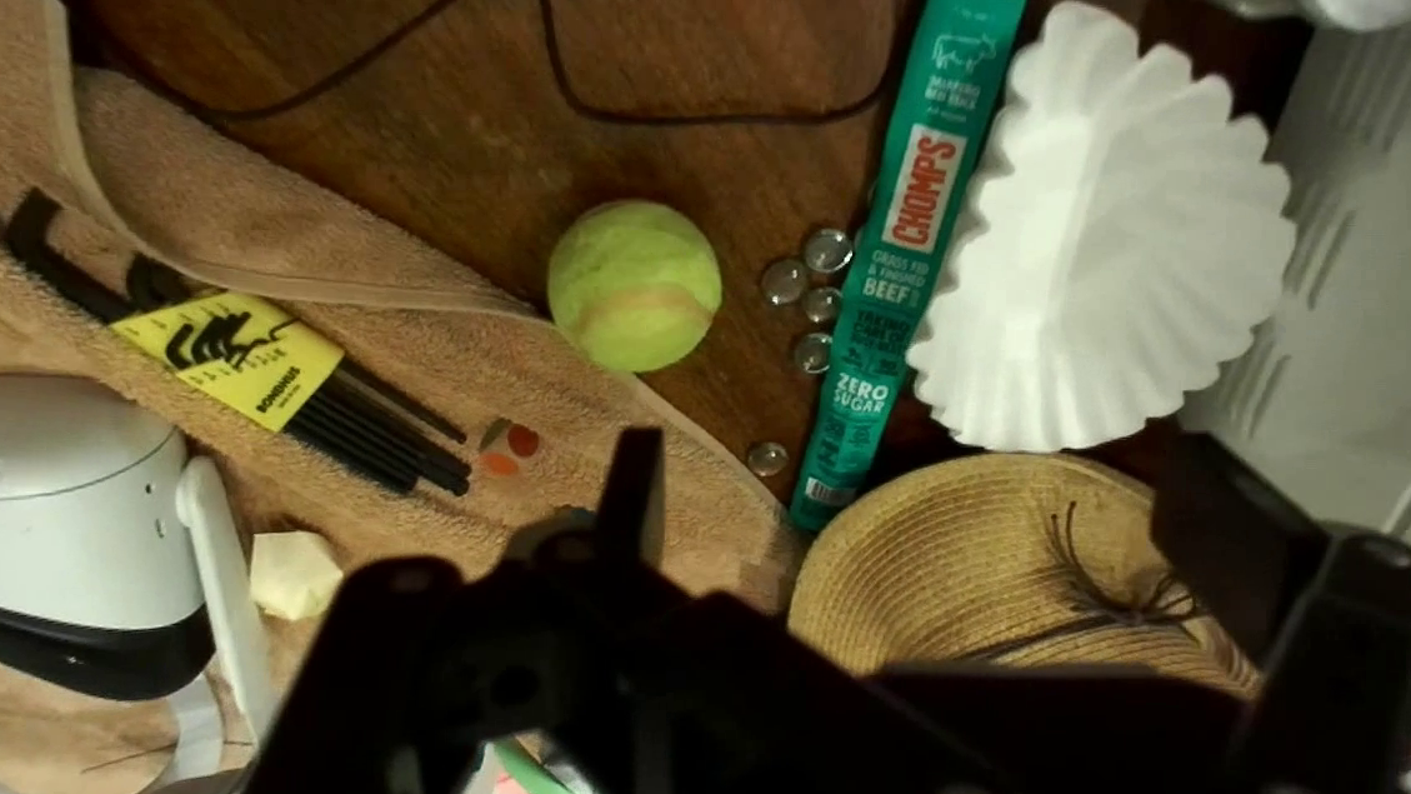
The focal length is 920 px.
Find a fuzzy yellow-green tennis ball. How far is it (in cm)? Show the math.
Position in the image: (634, 270)
Endpoints: (574, 224), (696, 346)
Size in pixels = √((696 - 574)² + (346 - 224)²) = 173 px
Actual size ≈ 6.1 cm
Distance from the camera = focal length · actual size / size in pixels = 920 · 6.1 / 173 = 32.4 cm
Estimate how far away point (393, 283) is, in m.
0.346
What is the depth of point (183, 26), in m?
0.314
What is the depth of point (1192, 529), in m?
0.147
